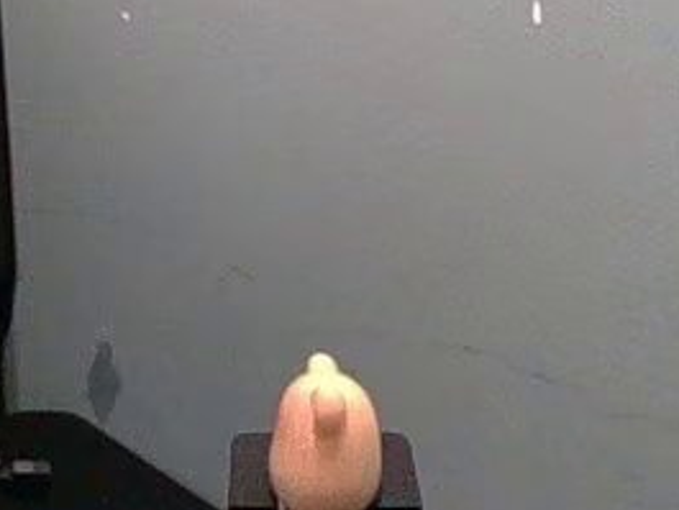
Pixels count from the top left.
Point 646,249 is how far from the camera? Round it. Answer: around 18 inches
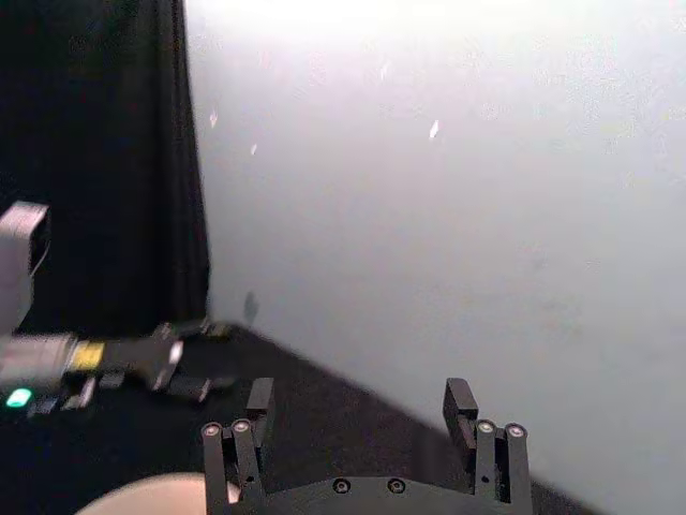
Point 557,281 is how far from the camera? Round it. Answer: around 16 inches
